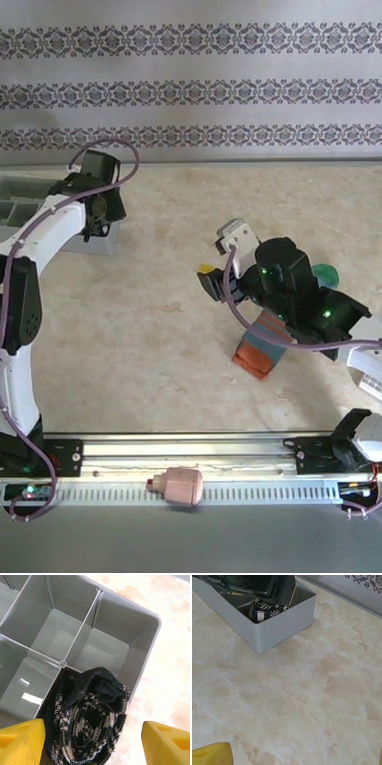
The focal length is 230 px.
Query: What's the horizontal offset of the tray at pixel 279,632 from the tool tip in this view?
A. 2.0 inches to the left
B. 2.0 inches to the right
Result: A
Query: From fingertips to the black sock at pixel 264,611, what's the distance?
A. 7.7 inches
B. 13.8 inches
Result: B
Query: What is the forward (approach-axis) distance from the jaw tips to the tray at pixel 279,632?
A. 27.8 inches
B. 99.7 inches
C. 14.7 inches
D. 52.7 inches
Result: C
